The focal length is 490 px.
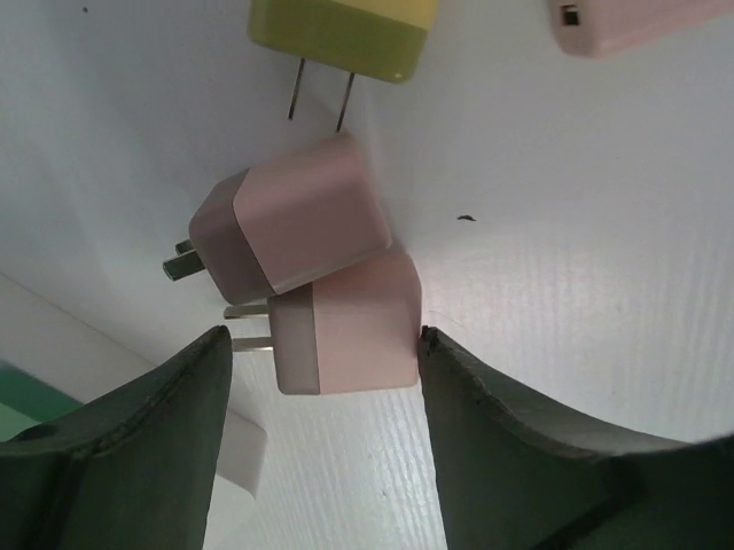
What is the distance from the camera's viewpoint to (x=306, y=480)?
8.36 inches

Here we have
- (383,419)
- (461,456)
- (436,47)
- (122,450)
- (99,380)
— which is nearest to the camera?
(122,450)

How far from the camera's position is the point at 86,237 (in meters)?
0.156

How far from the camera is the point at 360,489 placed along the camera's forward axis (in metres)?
0.216

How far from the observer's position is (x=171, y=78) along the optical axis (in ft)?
0.448

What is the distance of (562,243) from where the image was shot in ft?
0.546

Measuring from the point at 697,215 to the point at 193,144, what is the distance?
16.0cm

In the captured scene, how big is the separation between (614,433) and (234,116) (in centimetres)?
12.3

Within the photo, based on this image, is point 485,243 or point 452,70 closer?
point 452,70

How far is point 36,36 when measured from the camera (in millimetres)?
129

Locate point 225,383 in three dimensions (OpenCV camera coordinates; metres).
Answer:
(-0.039, 0.030, 0.133)

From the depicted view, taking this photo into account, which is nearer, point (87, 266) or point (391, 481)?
point (87, 266)

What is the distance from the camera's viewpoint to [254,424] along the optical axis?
196mm

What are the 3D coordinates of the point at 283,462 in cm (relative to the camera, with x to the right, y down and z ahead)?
(-3.6, 8.0, 20.7)

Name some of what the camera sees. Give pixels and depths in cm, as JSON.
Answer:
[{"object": "yellow plug", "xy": [345, 34], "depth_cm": 11.1}, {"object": "pink plug", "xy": [345, 327], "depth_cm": 14.3}]

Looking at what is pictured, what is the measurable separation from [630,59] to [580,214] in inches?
1.81

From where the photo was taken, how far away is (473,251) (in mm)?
166

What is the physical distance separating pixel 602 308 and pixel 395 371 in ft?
0.266
